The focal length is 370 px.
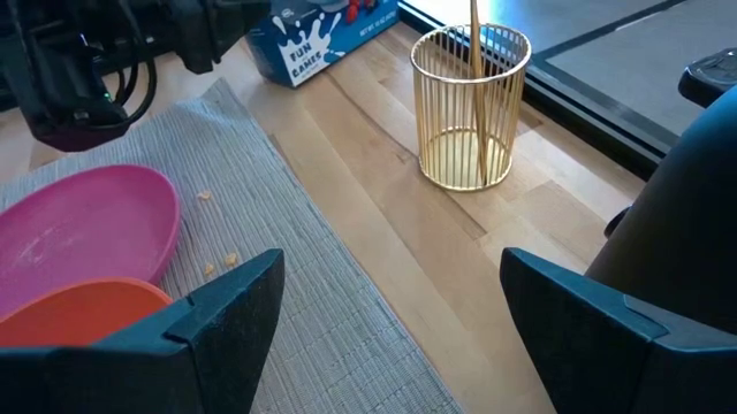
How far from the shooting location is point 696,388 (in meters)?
0.055

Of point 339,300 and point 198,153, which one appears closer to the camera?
point 339,300

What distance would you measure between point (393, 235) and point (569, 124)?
188 millimetres

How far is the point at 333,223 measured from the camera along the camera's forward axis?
1.007 feet

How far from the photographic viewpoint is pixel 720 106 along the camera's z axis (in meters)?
0.124

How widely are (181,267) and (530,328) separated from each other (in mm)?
278

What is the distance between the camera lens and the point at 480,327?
9.29 inches

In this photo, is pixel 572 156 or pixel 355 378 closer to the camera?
pixel 355 378

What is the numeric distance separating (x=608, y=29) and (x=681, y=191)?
86.23 inches

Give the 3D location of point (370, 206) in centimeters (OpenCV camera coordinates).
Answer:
(0.2, -0.1, 31.2)

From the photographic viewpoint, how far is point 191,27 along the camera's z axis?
0.285m

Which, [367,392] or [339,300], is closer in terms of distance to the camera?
[367,392]

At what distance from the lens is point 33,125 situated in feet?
0.859

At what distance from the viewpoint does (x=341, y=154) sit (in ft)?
1.176

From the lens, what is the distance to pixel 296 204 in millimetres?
326

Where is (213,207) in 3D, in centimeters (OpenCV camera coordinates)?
(-13.7, 0.0, 33.9)

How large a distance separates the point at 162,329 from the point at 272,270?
31 mm
